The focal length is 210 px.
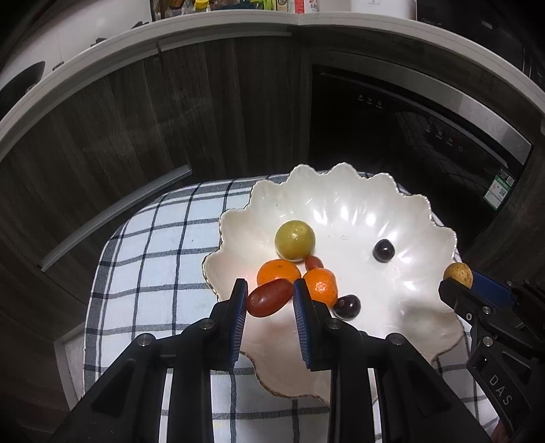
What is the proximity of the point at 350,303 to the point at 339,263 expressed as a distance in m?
0.067

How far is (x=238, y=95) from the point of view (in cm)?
45.9

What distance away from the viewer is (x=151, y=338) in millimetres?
67

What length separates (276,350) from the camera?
0.574 ft

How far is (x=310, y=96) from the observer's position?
538 mm

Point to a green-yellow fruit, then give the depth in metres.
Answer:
(294, 245), 0.228 metres

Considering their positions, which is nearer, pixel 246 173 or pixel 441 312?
pixel 441 312

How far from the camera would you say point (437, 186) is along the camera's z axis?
1.204 feet

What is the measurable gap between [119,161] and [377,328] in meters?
0.577

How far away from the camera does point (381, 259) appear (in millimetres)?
238

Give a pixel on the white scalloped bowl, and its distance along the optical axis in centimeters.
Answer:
(357, 211), 27.5 centimeters

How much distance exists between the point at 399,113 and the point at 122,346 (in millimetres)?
654

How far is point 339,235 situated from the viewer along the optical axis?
27.4 cm

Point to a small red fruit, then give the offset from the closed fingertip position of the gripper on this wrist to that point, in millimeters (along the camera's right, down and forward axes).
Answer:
(314, 262), offset (50, -1, 101)

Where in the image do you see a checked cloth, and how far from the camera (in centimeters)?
(154, 259), 26.6 centimeters

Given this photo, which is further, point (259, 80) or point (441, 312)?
point (259, 80)

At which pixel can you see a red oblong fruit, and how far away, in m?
(269, 298), 0.111 m

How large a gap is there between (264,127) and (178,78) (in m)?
0.303

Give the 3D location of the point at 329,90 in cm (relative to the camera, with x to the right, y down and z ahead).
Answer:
(16.5, -39.8, 47.2)

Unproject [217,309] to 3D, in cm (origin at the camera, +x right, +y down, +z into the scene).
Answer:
(-2.6, 3.8, 9.6)

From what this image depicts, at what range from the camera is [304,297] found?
0.101 m

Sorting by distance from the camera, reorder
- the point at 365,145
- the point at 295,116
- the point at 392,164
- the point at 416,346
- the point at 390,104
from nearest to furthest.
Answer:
the point at 416,346 → the point at 390,104 → the point at 392,164 → the point at 365,145 → the point at 295,116
